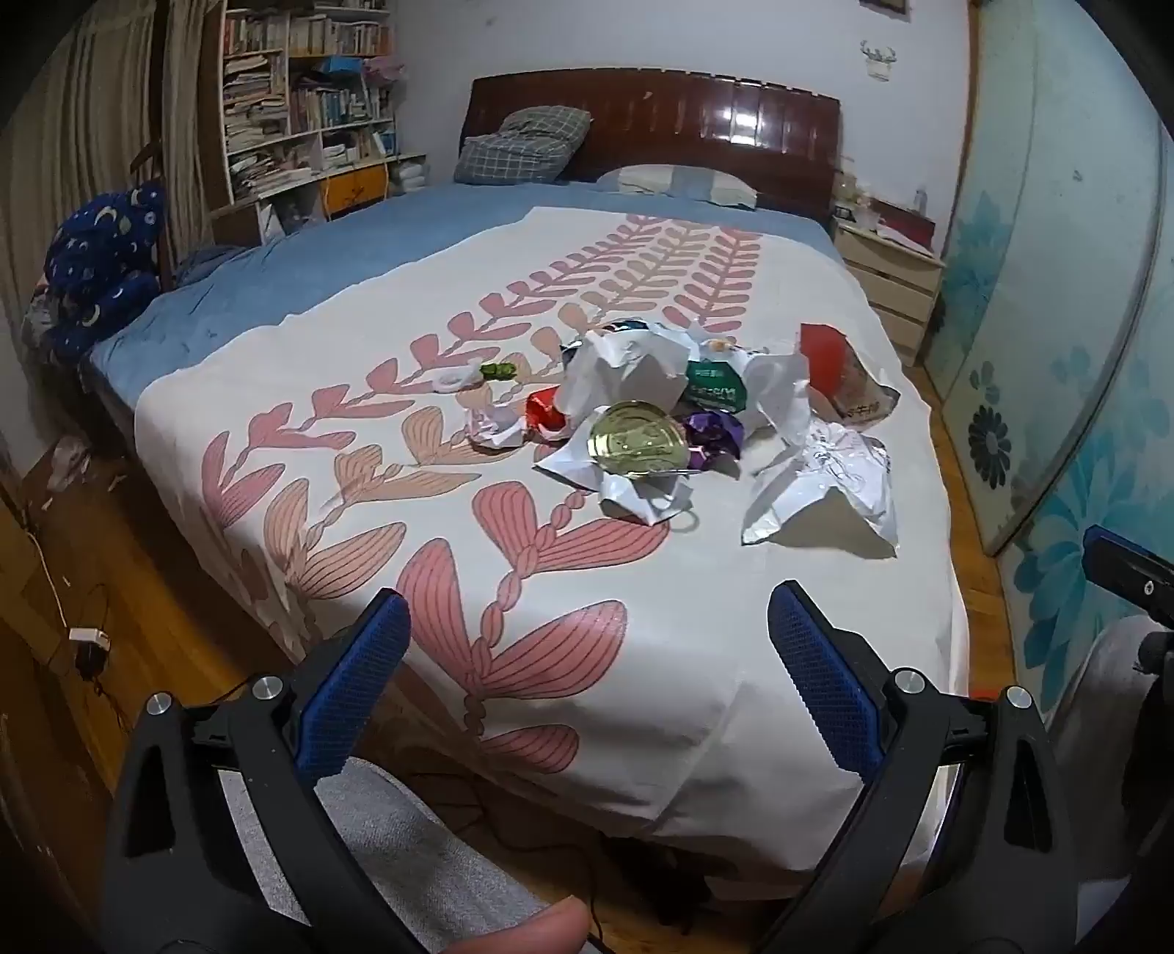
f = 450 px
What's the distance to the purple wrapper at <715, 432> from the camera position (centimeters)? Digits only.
25.8
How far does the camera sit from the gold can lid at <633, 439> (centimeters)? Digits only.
24.9
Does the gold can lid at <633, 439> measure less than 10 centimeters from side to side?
Yes
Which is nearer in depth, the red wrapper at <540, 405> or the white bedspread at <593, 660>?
white bedspread
